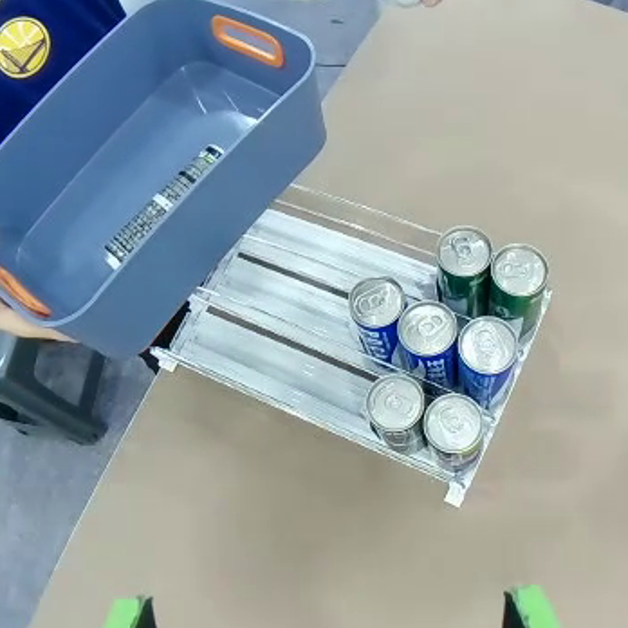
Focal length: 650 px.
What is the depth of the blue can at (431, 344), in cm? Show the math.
True size ≈ 4.6 cm
Edge pixels: (401, 344), (455, 344)
Size in pixels = 455 − 401 = 54 px
Depth = focal length × true size / size in pixels = 650 × 4.6 / 54 = 55.4 cm
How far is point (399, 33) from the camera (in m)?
0.818
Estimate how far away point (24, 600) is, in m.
1.639
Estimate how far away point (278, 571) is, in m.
0.664
